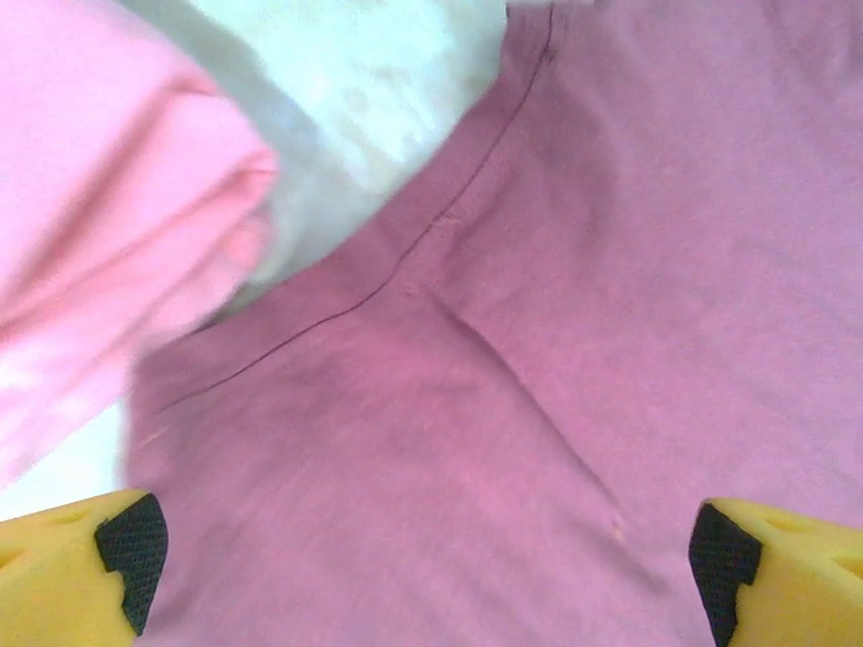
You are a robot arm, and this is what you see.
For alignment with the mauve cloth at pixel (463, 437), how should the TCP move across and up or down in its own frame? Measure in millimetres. Go 12 mm right and 41 mm down.
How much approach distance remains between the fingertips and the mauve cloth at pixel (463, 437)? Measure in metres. 0.08 m ahead.
